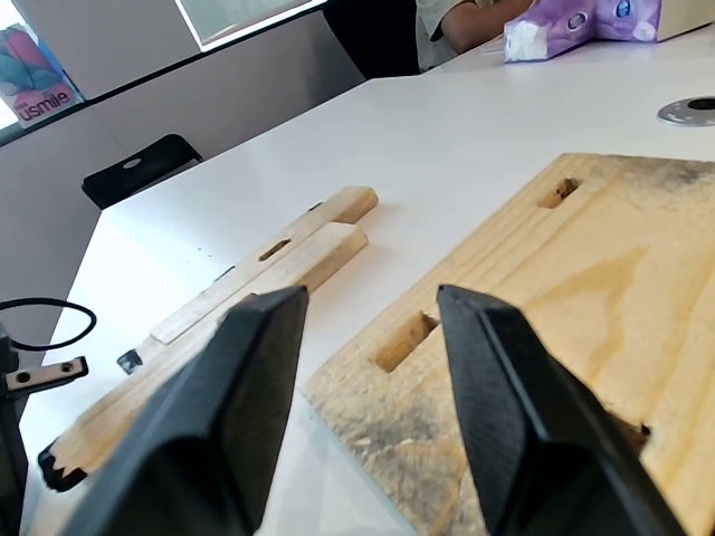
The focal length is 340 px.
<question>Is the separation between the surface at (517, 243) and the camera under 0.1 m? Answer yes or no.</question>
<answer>No</answer>
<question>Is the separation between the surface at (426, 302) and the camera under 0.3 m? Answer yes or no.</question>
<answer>Yes</answer>
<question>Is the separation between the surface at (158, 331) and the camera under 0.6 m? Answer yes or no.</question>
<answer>Yes</answer>
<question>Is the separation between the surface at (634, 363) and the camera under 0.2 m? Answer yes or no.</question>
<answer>Yes</answer>
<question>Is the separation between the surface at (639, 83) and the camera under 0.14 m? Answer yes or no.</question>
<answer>No</answer>
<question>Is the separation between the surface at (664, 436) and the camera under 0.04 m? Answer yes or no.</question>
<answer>No</answer>
